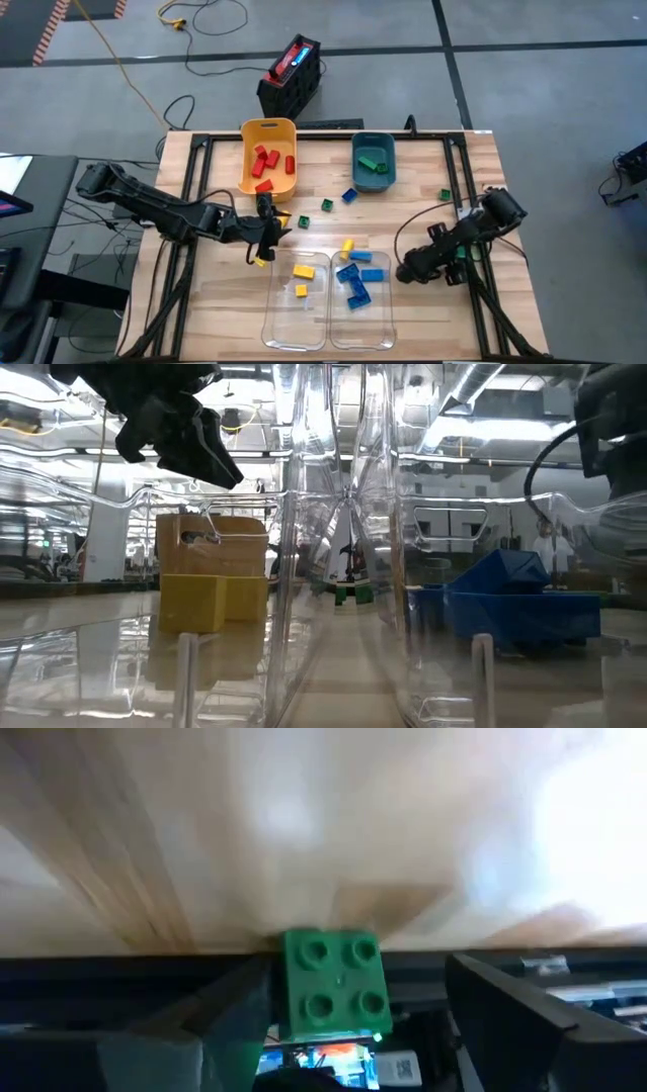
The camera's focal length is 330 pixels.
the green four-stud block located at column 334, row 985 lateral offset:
0.9 centimetres left
